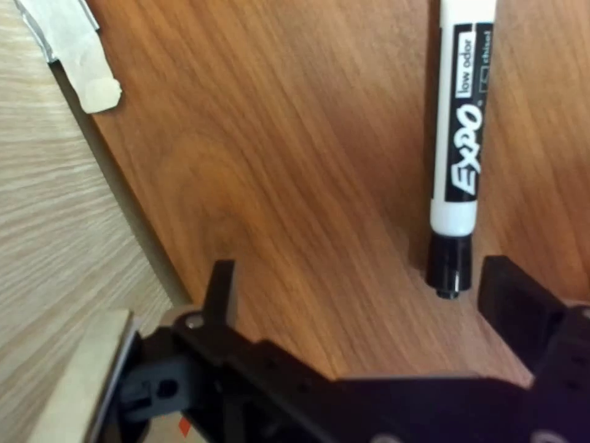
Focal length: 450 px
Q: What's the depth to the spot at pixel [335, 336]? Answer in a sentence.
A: From the lens, the spot at pixel [335, 336] is about 21.3 cm away.
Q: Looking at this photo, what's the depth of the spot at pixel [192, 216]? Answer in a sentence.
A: In camera coordinates, the spot at pixel [192, 216] has a depth of 20.5 cm.
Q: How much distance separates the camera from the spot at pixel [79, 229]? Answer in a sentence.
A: The z-distance from the camera to the spot at pixel [79, 229] is 17.4 cm.
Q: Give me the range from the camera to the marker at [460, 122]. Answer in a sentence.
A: From where the picture was taken, the marker at [460, 122] is about 17.2 cm away.
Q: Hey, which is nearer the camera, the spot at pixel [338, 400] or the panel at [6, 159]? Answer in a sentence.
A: Between the spot at pixel [338, 400] and the panel at [6, 159], the one that comes first in depth is the spot at pixel [338, 400].
